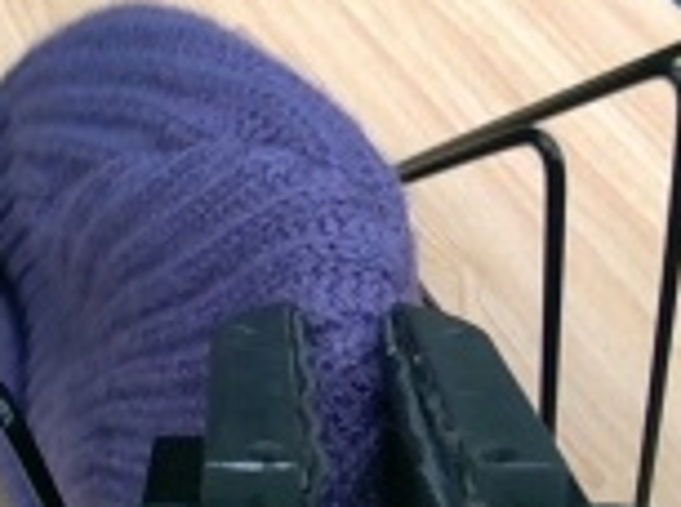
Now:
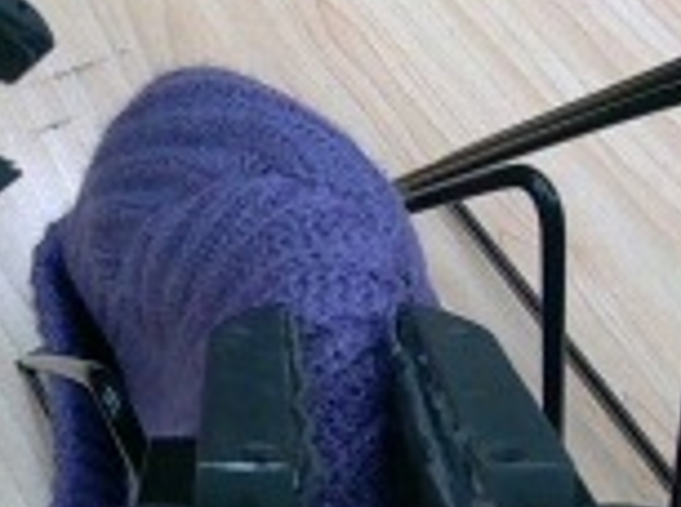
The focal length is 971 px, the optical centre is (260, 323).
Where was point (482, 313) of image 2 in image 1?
hidden
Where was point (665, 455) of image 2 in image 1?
hidden
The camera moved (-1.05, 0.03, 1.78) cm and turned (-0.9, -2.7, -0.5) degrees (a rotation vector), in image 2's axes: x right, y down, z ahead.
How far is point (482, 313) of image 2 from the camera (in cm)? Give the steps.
In image 1: hidden, so can't triangulate
Depth: about 32.1 cm
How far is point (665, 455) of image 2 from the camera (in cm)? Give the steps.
In image 1: hidden, so can't triangulate
Depth: about 30.1 cm
